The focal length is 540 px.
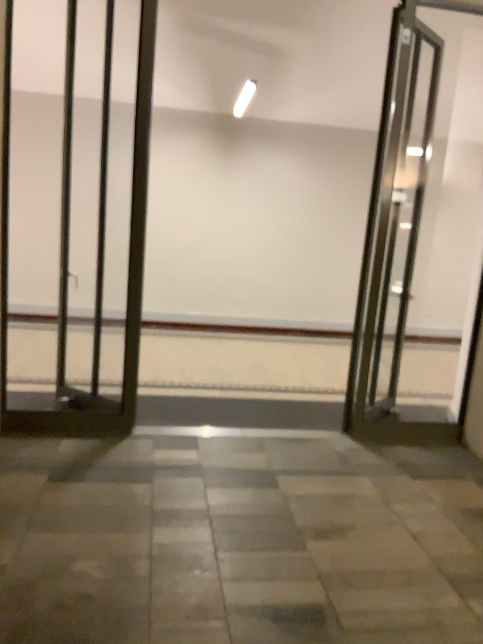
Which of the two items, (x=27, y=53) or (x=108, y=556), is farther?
(x=27, y=53)

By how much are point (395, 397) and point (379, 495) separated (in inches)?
65.0

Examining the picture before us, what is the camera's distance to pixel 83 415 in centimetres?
392

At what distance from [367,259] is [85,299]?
2.07m

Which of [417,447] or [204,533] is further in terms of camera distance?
[417,447]

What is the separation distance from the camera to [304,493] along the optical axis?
10.6 ft

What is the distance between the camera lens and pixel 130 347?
3.79 metres

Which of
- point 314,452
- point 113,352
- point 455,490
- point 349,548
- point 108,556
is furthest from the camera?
point 113,352

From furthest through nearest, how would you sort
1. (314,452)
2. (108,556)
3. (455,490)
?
(314,452), (455,490), (108,556)

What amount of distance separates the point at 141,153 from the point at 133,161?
73 mm

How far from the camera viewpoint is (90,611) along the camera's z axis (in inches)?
82.9

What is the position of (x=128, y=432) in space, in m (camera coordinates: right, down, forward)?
(-0.79, 0.83, 3.83)

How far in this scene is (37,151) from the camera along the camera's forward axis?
3641mm

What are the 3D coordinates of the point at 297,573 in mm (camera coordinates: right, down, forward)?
(255, 1170, 2463)

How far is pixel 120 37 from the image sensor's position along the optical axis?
436cm

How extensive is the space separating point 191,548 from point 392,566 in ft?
3.16

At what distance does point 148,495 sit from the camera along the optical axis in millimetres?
3029

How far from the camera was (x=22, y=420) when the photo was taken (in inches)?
148

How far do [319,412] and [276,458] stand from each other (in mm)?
983

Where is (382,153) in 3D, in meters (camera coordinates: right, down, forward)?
(0.98, -1.12, 3.77)

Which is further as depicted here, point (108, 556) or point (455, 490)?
point (455, 490)

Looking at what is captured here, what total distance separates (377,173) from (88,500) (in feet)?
9.22

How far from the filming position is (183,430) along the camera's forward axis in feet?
13.2
